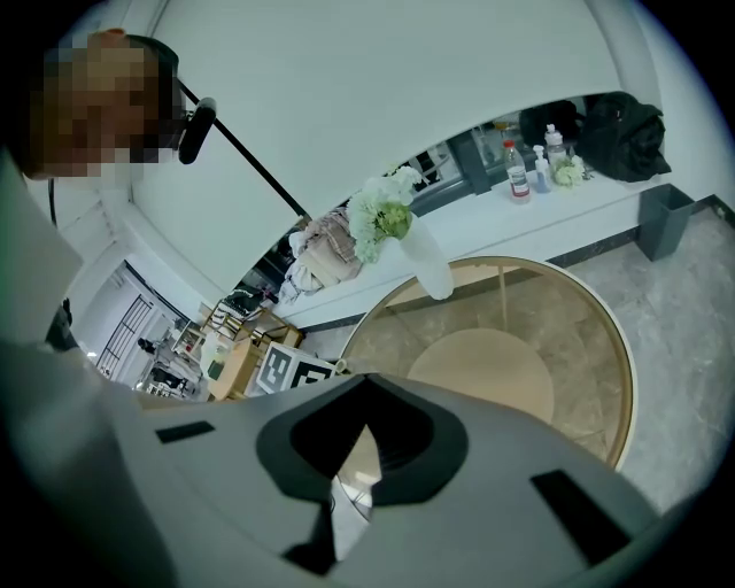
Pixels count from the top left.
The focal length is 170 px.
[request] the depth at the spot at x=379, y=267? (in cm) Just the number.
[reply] 83.4
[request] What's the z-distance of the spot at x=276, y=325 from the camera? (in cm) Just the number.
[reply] 158.4
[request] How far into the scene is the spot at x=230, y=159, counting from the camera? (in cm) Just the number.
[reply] 67.5
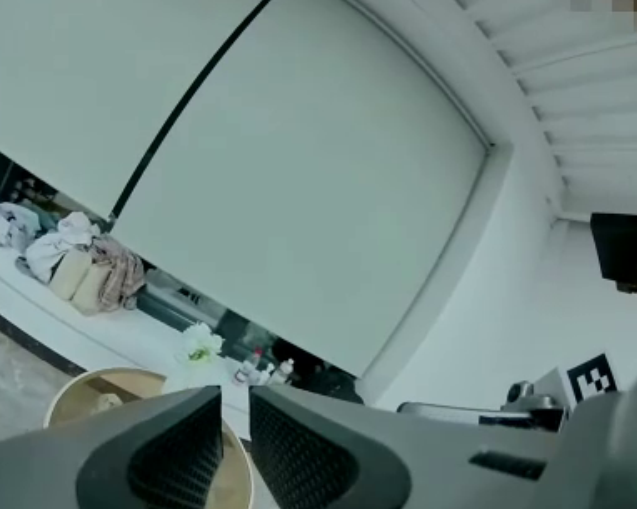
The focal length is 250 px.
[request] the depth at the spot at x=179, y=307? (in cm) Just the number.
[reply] 135.9
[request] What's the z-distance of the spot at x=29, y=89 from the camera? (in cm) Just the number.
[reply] 59.8
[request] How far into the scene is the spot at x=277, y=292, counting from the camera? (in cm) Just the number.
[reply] 132.0
